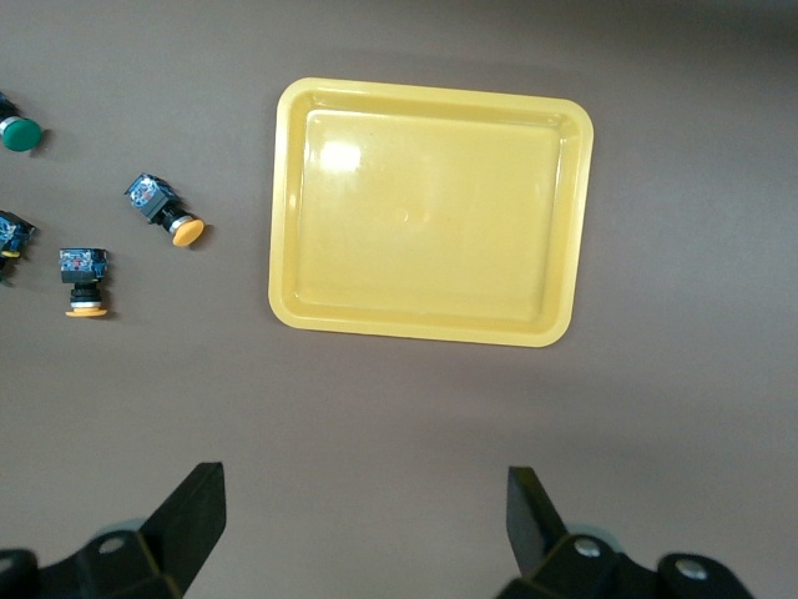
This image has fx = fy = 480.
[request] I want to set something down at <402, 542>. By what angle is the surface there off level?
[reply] 0 degrees
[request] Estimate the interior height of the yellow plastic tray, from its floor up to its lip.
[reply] 2.2 cm
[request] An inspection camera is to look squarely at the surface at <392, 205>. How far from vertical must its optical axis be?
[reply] 0 degrees
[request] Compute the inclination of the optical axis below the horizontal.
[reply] 83 degrees
